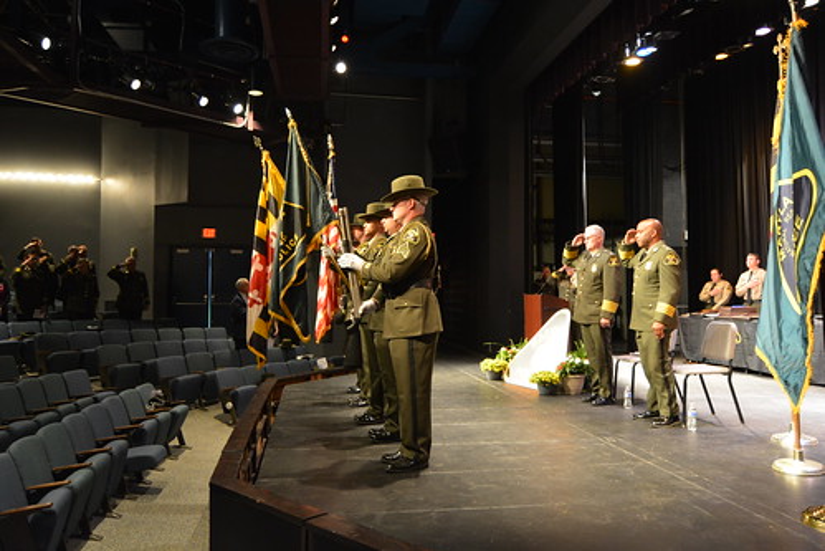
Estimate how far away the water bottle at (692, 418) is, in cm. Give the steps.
Opposite edges: (691, 406), (691, 431)
Physical span ≈ 17.7 cm
Span in the image = 431 - 406 = 25 px
Focal length ≈ 650 px
Distance = focal length × physical span / span in the image = 650 × 17.7 / 25 = 460.2 cm
